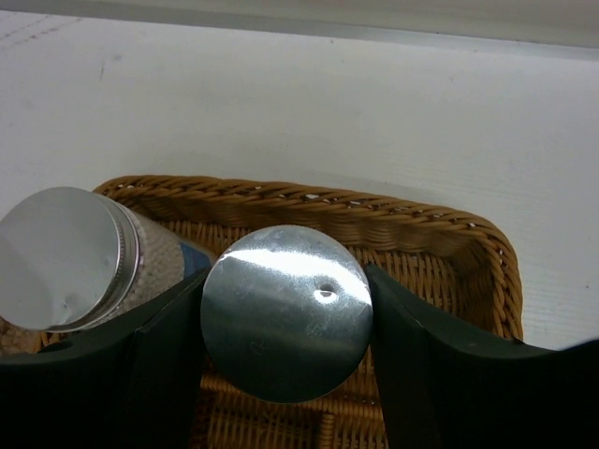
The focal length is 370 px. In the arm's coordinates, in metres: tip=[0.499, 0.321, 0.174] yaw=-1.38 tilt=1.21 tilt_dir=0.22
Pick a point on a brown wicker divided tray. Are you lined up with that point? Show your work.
Brown wicker divided tray: pixel (447, 254)
Going straight down, the gripper lands at: (289, 275)
Gap right in the image ≈ 0.100 m
Gap up in the image ≈ 0.038 m
Image right, in the arm's axes = (cos(yaw), sin(yaw)) = (cos(-1.38), sin(-1.38)) = (0.190, -0.982)
Image up, in the arm's axes = (-sin(yaw), cos(yaw)) = (0.982, 0.190)
Move = gap right · image right + gap up · image up = 0.100 · (0.190, -0.982) + 0.038 · (0.982, 0.190) = (0.056, -0.091) m
New position = tip + move = (0.499, 0.321) + (0.056, -0.091) = (0.555, 0.230) m
Distance to move = √(0.056² + (-0.091)²) = 0.107 m
Lined up (within 0.02 m)? 0.107 ≥ 0.02, so no
